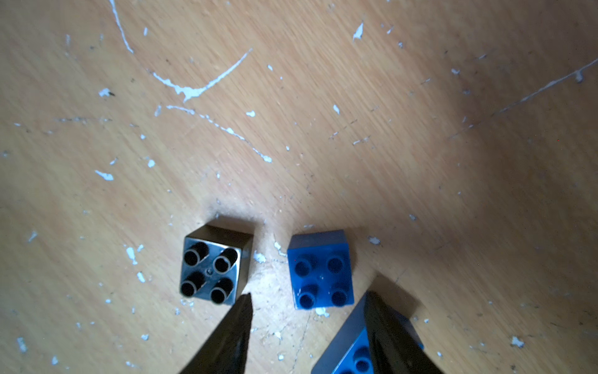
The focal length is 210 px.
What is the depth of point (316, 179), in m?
0.118
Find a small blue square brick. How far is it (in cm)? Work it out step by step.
Location: (316, 252)
Edge pixels: (290, 273), (350, 267)
Size in the image = √((350 - 290)² + (273 - 267)²) = 60 px
Actual size ≈ 3.0 cm
Distance from the camera = focal length × actual size / size in the image = 210 × 3.0 / 60 = 10.5 cm
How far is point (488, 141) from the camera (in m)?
0.110
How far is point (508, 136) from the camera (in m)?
0.109
